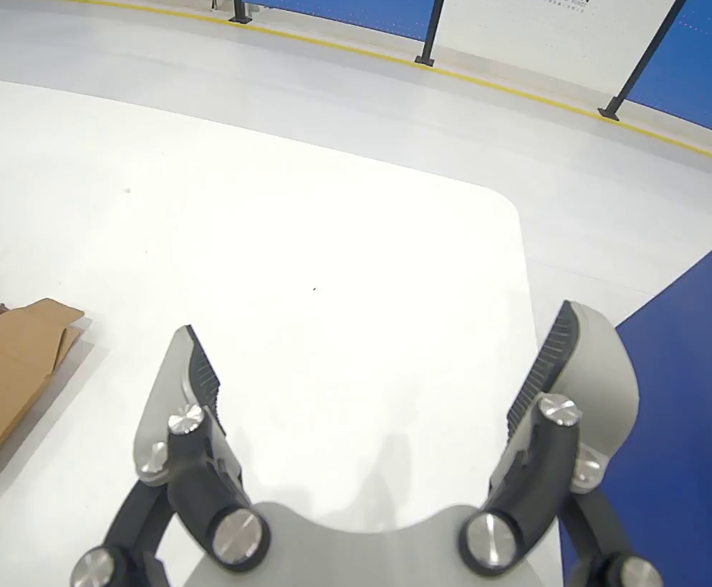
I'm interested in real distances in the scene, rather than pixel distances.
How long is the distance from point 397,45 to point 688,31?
5.998 feet

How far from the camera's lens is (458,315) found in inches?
13.43

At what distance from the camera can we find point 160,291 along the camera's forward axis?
0.980 feet

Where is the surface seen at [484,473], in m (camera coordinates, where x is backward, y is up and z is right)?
(-0.252, -0.135, 0.100)

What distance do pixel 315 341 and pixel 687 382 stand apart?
27.0 cm

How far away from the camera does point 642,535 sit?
0.205 meters

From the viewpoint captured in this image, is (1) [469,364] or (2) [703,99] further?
(2) [703,99]

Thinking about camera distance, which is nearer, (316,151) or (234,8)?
(316,151)

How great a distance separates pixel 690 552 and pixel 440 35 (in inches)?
118.74

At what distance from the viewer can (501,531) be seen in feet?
0.182

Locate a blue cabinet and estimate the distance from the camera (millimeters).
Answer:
(700, 388), 215 millimeters

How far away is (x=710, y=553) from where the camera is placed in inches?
6.65

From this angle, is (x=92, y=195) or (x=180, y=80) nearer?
(x=92, y=195)

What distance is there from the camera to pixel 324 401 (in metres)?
0.265

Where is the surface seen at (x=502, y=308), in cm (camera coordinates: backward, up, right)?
(-35.7, -1.5, 15.8)

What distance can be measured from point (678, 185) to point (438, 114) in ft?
5.457

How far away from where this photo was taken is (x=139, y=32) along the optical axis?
84.90 inches

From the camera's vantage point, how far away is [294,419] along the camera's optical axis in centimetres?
25.3
